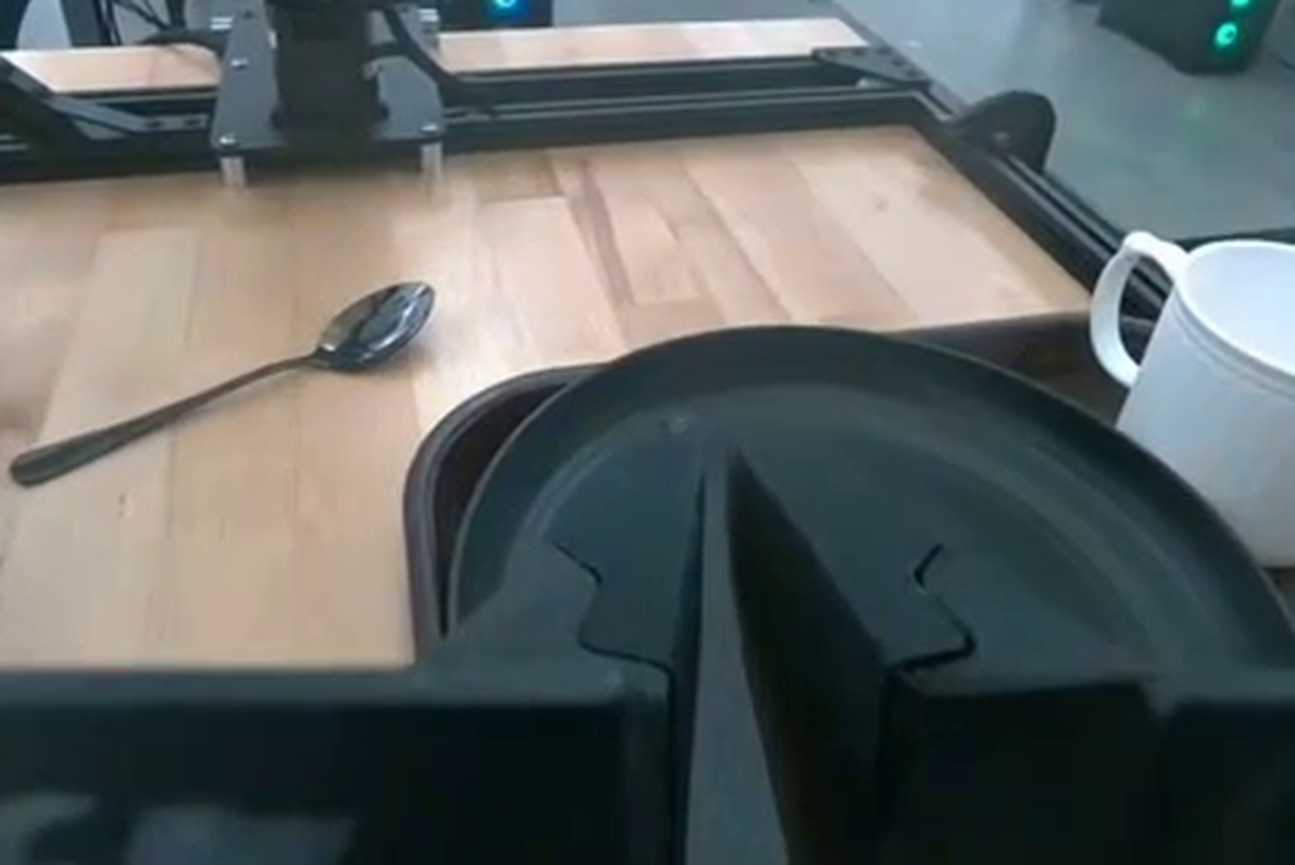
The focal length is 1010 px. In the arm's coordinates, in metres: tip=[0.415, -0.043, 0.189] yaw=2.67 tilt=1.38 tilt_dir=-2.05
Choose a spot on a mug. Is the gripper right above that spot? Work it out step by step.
Mug: at (1293, 382)
Where the gripper would land: below the picture
Offset right in the picture ≈ 0.198 m
Offset up in the picture ≈ 0.165 m
Picture right, in the arm's axes = (cos(yaw), sin(yaw)) = (cos(2.67), sin(2.67)) = (-0.891, 0.454)
Picture up, in the arm's axes = (-sin(yaw), cos(yaw)) = (-0.454, -0.891)
Move = offset right × picture right + offset up × picture up = 0.198 × (-0.891, 0.454) + 0.165 × (-0.454, -0.891) = (-0.251, -0.057) m
New position = tip + move = (0.415, -0.043) + (-0.251, -0.057) = (0.164, -0.100) m
Distance to move = √((-0.251)² + (-0.057)²) = 0.257 m
Lined up (within 0.02 m)? 0.257 ≥ 0.02, so no
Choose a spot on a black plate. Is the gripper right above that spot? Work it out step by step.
Black plate: at (1045, 497)
Where the gripper would land: below the picture
Offset right in the picture ≈ 0.148 m
Offset up in the picture ≈ 0.189 m
Picture right, in the arm's axes = (cos(yaw), sin(yaw)) = (cos(2.67), sin(2.67)) = (-0.891, 0.454)
Picture up, in the arm's axes = (-sin(yaw), cos(yaw)) = (-0.454, -0.891)
Move = offset right × picture right + offset up × picture up = 0.148 × (-0.891, 0.454) + 0.189 × (-0.454, -0.891) = (-0.218, -0.101) m
New position = tip + move = (0.415, -0.043) + (-0.218, -0.101) = (0.197, -0.144) m
Distance to move = √((-0.218)² + (-0.101)²) = 0.240 m
Lined up (within 0.02 m)? 0.240 ≥ 0.02, so no
